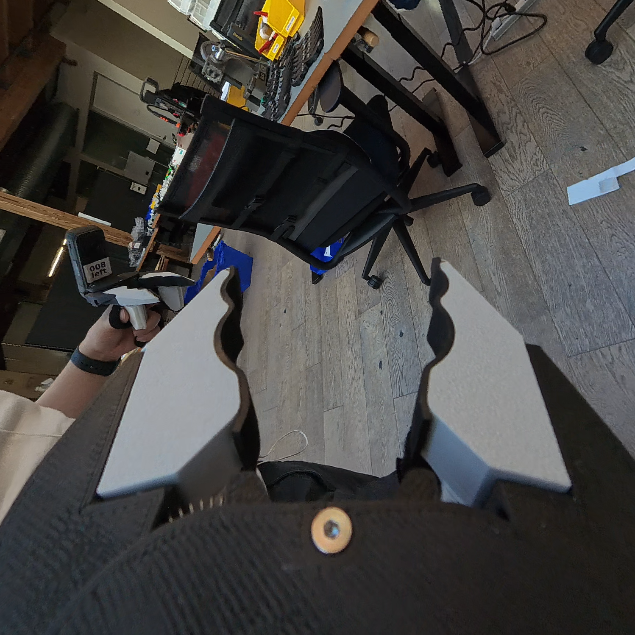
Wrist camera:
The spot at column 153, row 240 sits 450.7 cm from the camera.
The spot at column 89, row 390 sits 57.0 cm from the camera.
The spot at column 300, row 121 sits 315.0 cm from the camera.
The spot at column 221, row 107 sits 70.5 cm from the camera.
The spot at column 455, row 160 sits 136.5 cm from the camera.
